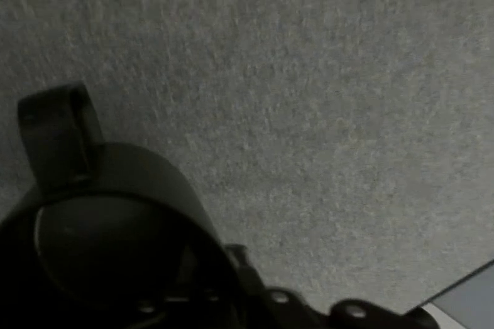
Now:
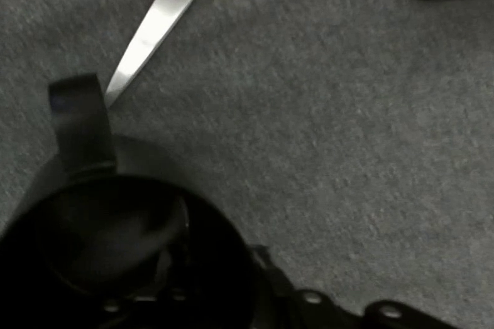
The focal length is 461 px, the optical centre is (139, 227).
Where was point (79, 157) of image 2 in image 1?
moved
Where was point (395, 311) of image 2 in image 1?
on the gripper
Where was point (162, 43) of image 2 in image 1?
out of view
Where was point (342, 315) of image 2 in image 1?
on the gripper
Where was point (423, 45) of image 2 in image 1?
out of view
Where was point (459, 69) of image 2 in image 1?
out of view
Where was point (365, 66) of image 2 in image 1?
out of view
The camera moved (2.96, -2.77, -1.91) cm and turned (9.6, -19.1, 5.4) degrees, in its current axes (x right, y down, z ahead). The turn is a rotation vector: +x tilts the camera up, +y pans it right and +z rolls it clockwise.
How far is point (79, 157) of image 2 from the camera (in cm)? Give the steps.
In image 1: it moved, so can't triangulate
Estimated depth ~ 14.4 cm
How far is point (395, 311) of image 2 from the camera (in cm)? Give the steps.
In image 1: it moves with the camera, so can't triangulate
Estimated depth ~ 12.2 cm
